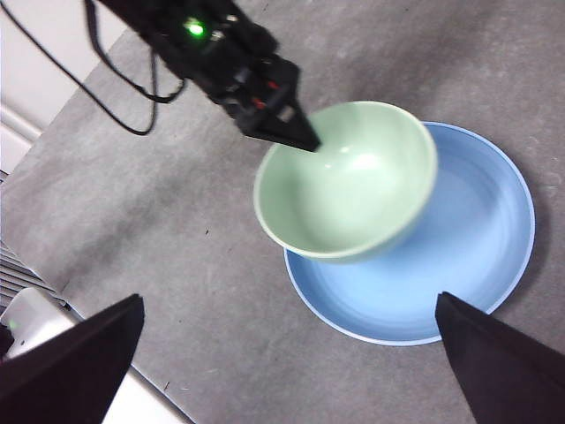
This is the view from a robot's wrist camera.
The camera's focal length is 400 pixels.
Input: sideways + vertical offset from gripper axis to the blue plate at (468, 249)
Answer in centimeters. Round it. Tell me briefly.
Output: You'd move 14 centimeters to the right and 7 centimeters down.
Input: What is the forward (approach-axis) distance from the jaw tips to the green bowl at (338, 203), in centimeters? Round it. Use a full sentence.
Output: In the gripper's forward direction, the gap from the tips to the green bowl at (338, 203) measures 21 centimeters.
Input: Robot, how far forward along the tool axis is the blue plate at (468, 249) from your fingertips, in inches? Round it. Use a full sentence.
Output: The blue plate at (468, 249) lies ahead of the gripper tips, along the gripper axis, by 7 inches.
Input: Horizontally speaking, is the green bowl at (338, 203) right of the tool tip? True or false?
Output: true
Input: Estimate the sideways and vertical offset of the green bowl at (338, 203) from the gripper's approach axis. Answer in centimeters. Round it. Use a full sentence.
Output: Move the gripper 4 centimeters to the right and 4 centimeters down.
